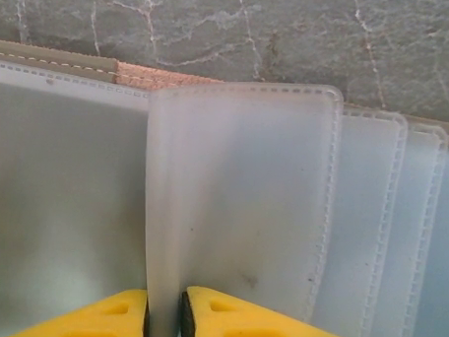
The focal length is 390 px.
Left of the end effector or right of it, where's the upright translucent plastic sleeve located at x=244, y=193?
Hmm, right.
